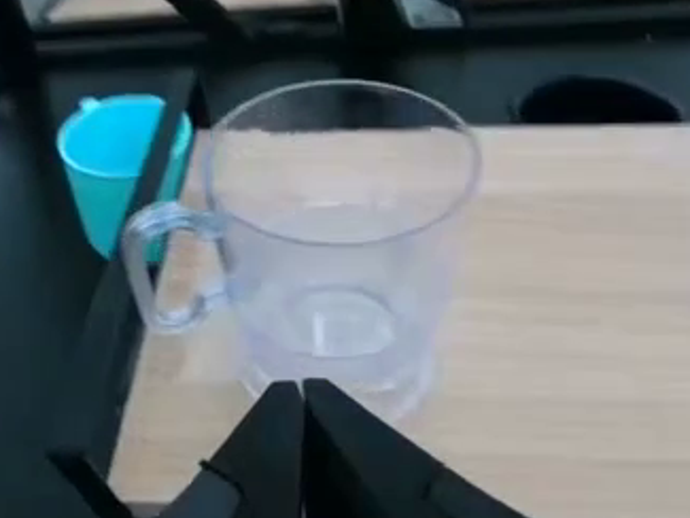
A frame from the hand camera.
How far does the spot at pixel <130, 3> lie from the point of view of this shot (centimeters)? Approx. 75.2 cm.
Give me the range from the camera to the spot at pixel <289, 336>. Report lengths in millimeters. Approx. 198 mm.
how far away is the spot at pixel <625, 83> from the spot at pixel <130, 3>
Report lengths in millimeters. Approx. 513 mm.
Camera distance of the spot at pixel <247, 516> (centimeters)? Approx. 6.1 cm.
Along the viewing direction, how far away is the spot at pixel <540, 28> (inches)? Approx. 28.5 in.
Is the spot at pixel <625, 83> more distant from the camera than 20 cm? Yes.
